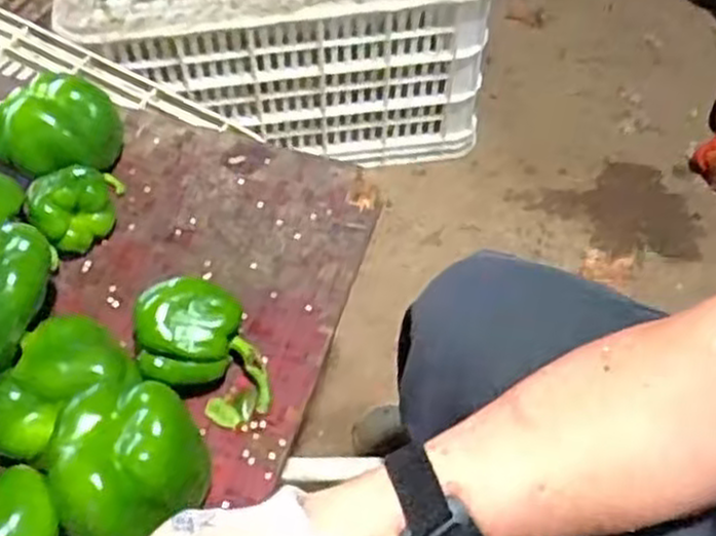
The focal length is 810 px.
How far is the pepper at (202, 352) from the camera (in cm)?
54.6
